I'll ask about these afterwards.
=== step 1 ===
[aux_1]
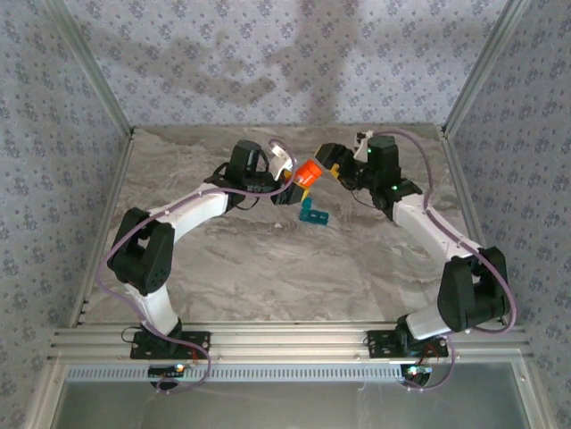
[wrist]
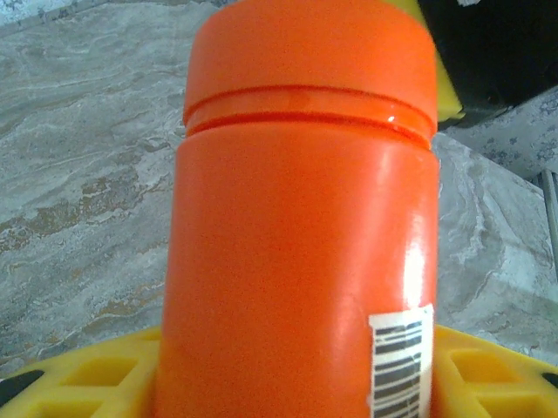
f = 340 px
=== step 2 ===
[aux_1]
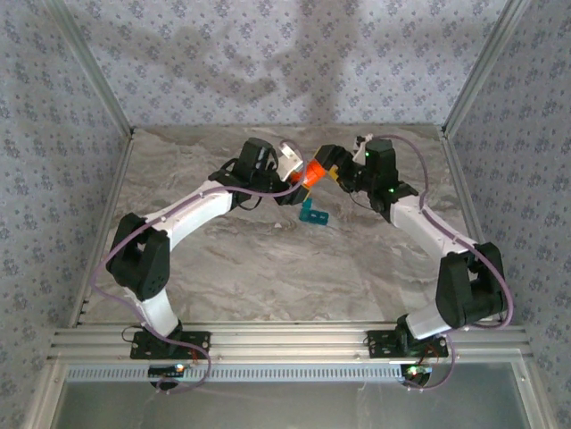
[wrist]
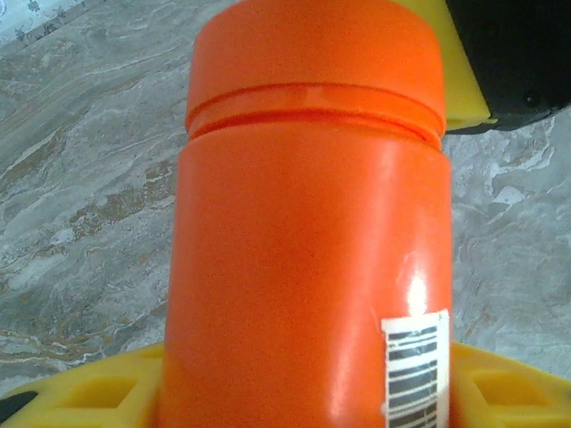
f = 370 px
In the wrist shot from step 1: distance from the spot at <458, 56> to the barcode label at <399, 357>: 0.117 metres.
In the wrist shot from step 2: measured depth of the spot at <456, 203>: 0.349 metres.
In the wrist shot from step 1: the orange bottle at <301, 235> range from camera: 0.050 metres.
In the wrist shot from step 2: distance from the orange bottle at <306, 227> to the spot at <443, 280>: 0.026 metres.
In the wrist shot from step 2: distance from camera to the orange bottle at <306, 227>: 0.053 metres.
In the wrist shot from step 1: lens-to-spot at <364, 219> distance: 0.051 metres.
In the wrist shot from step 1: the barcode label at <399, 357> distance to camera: 0.053 metres.
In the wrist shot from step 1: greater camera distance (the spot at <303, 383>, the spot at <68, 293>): The spot at <68, 293>.
